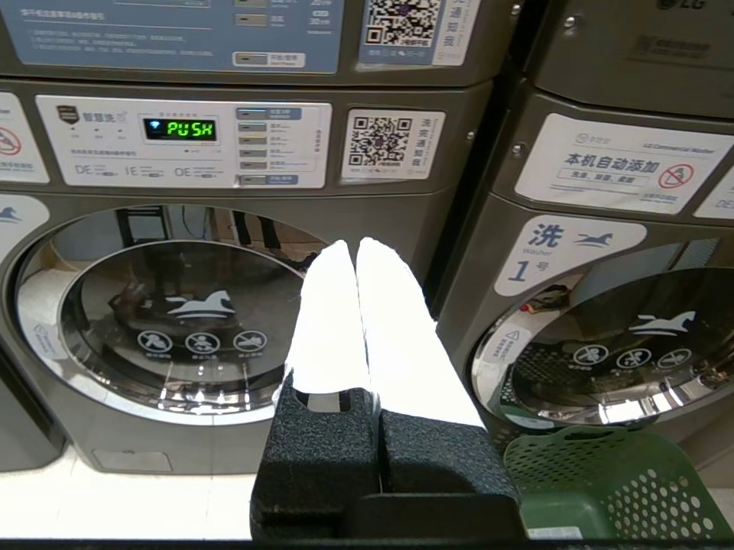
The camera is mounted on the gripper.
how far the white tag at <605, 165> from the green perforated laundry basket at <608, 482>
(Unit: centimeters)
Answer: Estimated: 94.0 cm.
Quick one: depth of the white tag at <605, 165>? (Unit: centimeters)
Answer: I'd say 52.9 cm.
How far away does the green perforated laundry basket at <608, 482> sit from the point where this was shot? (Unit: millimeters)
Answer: Estimated at 1151 mm.
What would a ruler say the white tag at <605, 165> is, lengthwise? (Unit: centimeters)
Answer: It's about 19.0 cm long.
